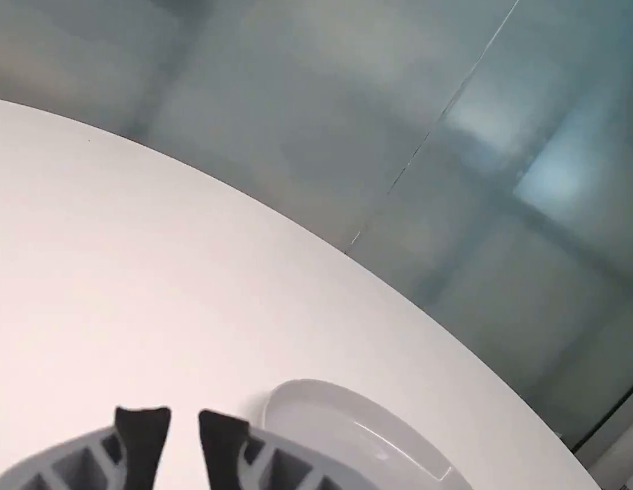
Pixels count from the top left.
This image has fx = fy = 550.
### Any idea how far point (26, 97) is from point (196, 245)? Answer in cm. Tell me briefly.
Roughly 44.6 cm.

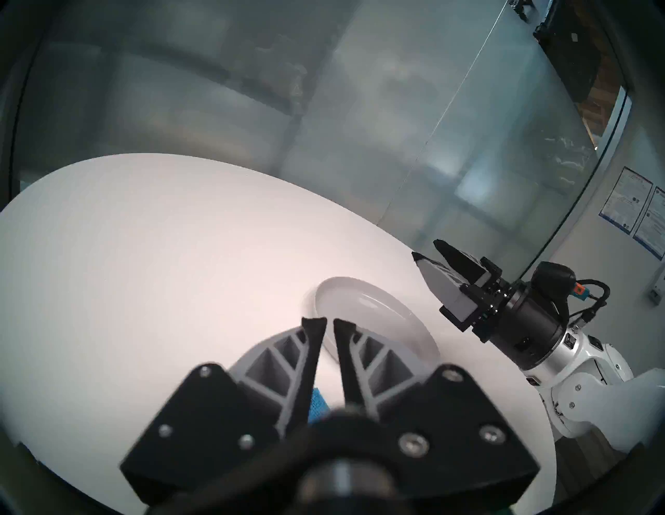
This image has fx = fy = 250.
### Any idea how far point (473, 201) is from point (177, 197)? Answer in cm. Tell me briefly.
Roughly 121.4 cm.

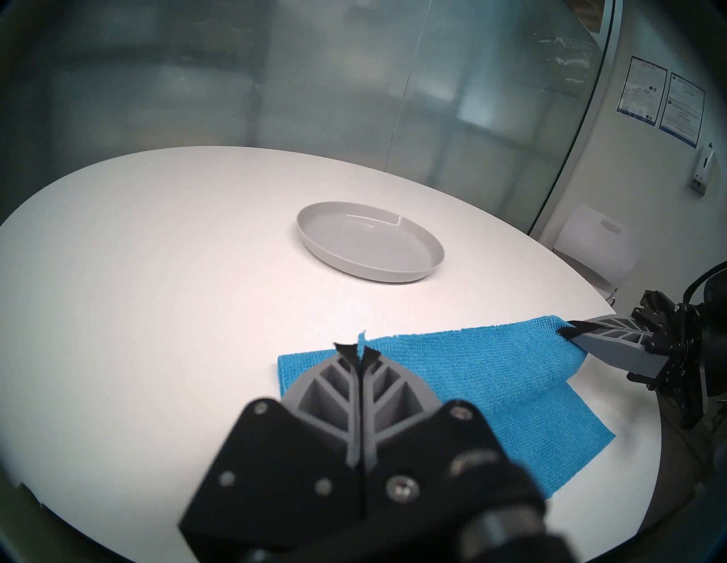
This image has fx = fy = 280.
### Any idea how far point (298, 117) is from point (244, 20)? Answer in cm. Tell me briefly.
Roughly 29.8 cm.

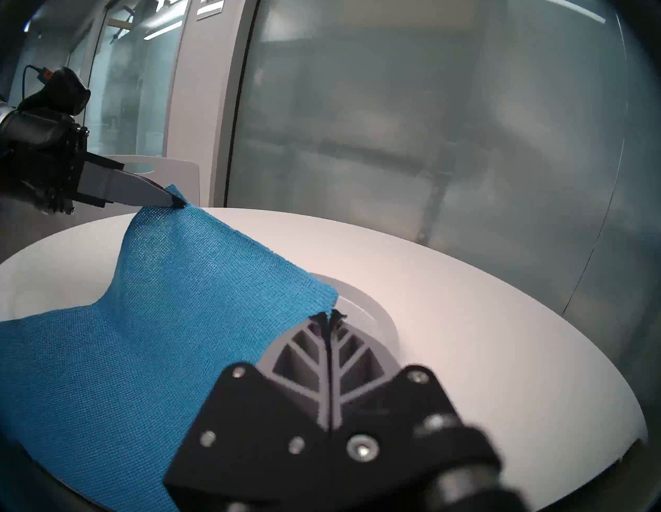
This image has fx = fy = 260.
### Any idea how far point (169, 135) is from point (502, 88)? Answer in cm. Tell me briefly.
Roughly 151.2 cm.

